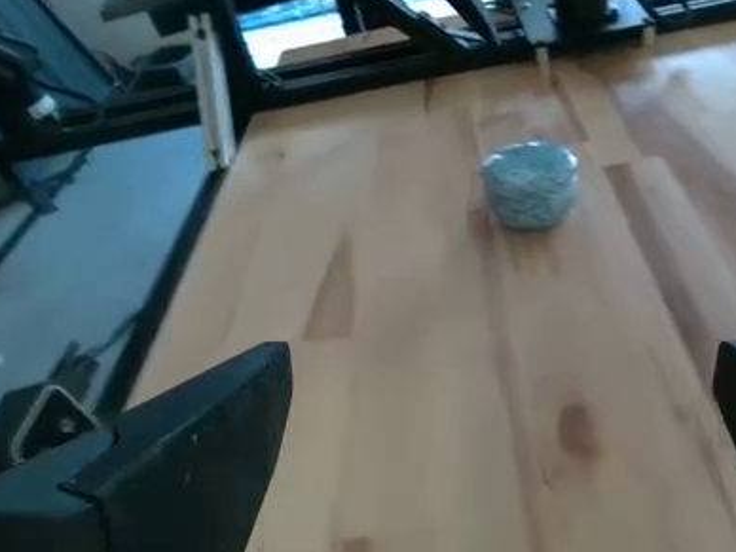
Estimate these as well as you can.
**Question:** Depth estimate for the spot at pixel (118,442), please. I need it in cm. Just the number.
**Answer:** 7.3

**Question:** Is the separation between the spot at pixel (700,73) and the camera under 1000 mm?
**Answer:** yes

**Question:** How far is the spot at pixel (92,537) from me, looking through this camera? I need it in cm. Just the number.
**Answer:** 6.1

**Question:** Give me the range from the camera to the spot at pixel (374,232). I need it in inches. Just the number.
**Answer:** 17.7

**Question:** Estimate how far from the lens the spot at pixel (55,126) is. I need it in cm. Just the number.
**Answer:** 74.2

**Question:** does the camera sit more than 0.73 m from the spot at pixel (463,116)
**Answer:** no

